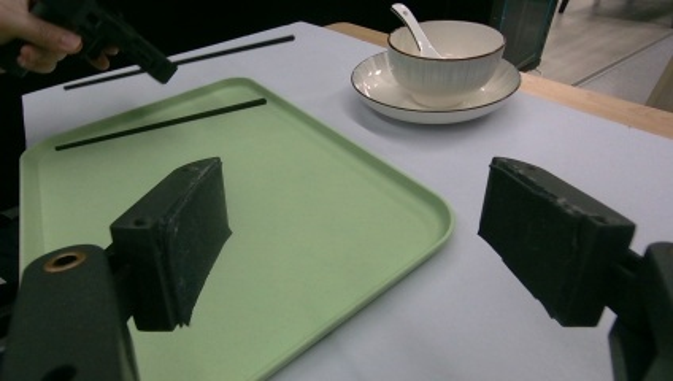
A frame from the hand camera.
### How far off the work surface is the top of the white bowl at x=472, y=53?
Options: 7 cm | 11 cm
7 cm

